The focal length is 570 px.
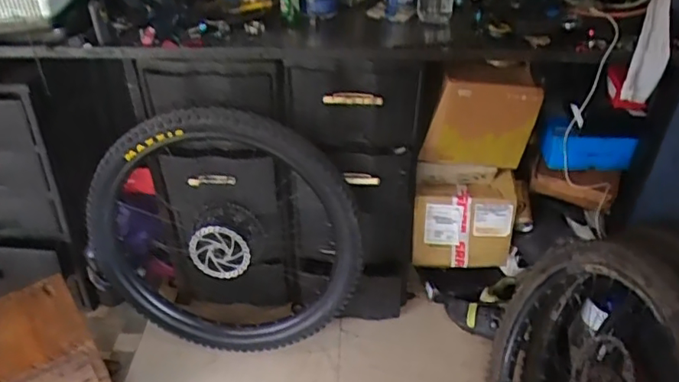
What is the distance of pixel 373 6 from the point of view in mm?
1522

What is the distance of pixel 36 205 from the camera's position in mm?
1559

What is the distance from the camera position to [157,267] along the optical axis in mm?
1807

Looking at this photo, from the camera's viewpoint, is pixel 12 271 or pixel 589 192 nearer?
pixel 589 192

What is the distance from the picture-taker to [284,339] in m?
1.59

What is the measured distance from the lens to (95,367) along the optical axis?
1228 mm

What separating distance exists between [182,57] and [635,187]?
1150mm

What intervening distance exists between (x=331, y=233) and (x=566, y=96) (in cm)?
67.3

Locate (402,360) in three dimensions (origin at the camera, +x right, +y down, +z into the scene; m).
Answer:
(0.180, 0.486, 1.626)

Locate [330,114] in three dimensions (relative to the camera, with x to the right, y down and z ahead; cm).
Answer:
(-2.1, -18.4, 136.2)

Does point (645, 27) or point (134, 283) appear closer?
point (645, 27)

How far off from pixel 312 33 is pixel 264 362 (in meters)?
0.92

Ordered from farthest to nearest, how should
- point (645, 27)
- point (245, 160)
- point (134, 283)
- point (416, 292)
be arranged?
point (416, 292), point (134, 283), point (245, 160), point (645, 27)

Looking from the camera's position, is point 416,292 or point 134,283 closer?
point 134,283

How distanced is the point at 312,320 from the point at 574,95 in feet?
2.92

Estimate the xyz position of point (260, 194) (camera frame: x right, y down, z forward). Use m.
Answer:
(-0.201, 0.009, 1.448)

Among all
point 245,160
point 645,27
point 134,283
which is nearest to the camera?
point 645,27

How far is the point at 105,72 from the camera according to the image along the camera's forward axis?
5.574 feet

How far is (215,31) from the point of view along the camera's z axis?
4.480 feet

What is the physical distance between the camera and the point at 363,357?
1632 mm

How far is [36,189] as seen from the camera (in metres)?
1.53

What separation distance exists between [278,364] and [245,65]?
2.741 feet

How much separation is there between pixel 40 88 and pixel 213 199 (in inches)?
18.88
